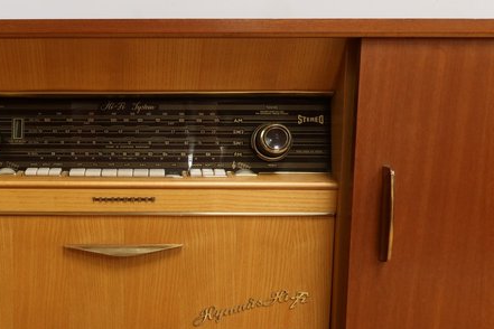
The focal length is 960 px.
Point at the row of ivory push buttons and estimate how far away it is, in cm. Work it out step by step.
Pixel: (117, 172)
Opposite edges: (25, 170), (224, 172)
Size in pixels = sqrt((224 - 25)^2 + (172 - 170)^2) = 199 px
True size: about 25.2 cm
Distance from the camera = focal length * true size / size in pixels = 960 * 25.2 / 199 = 121.6 cm
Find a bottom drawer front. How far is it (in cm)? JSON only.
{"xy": [121, 297], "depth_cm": 120.3}
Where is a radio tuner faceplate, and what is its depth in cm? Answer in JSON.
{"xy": [127, 133], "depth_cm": 122.9}
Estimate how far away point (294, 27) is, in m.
1.119
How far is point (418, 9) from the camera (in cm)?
141.1
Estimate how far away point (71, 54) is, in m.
1.173
